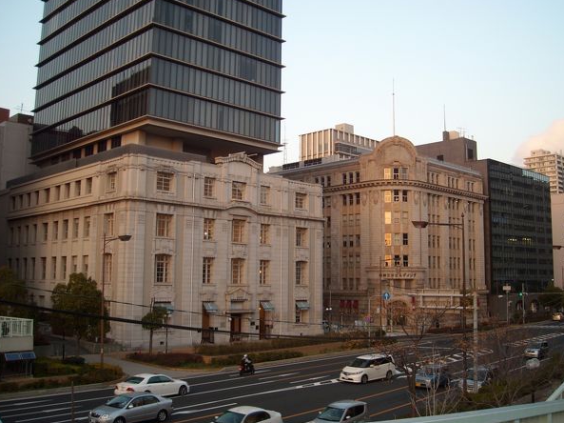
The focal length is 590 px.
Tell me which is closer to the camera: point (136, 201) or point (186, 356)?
point (186, 356)

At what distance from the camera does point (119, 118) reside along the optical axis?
238 ft

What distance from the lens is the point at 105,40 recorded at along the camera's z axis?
7705 cm

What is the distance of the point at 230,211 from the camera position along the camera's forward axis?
65392 millimetres

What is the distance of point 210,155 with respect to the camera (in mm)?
78836

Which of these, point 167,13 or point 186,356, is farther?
point 167,13

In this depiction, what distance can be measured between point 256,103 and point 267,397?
168 feet

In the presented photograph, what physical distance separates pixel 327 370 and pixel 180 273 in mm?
21217

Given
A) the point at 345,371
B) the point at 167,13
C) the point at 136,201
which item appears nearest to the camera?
the point at 345,371

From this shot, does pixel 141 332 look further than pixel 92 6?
No

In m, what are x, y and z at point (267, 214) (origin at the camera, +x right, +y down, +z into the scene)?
(-1.66, 0.39, 69.14)

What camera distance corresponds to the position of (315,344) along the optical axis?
62.4 m

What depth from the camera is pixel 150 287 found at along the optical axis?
2302 inches

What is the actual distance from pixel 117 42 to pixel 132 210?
88.8ft

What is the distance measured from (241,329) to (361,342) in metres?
13.8

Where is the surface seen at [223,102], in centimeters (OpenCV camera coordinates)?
(-731, -1371, 7465)

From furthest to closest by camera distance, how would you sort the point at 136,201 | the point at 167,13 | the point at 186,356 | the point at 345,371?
the point at 167,13 → the point at 136,201 → the point at 186,356 → the point at 345,371

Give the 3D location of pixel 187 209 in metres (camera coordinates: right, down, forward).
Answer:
(-9.83, -0.25, 61.99)

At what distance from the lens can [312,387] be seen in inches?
1483

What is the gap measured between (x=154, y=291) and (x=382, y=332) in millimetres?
22618

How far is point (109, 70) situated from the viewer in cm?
7515

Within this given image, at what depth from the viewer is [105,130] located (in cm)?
7484

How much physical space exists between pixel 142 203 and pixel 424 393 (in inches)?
1378
